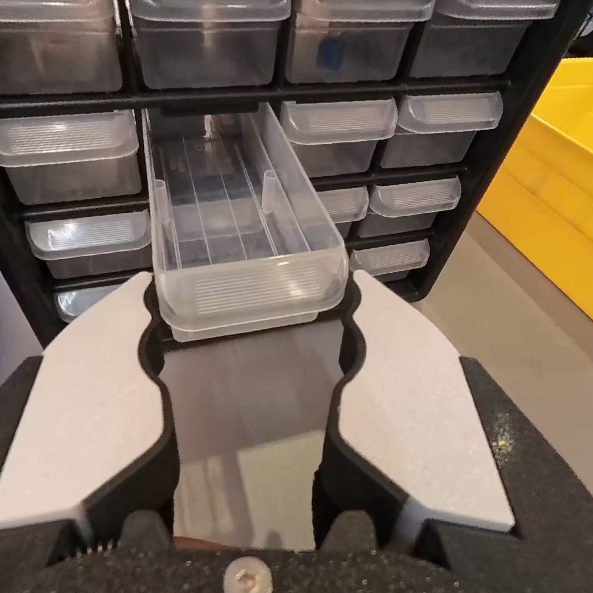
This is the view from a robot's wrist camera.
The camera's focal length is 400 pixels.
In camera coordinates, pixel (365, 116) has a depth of 19 cm.
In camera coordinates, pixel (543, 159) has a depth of 34 cm.
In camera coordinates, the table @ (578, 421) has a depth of 27 cm.
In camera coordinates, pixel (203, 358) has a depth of 26 cm.
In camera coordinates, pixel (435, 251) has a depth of 28 cm.
